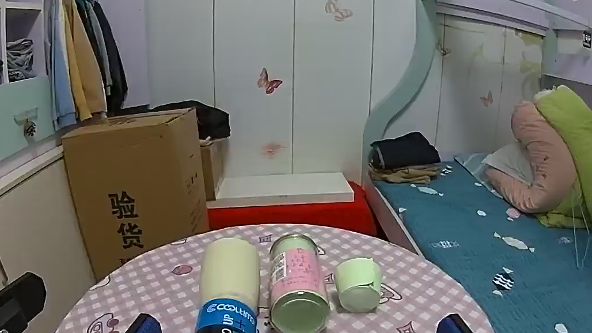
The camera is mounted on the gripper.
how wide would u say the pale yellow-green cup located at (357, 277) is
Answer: 0.054 metres
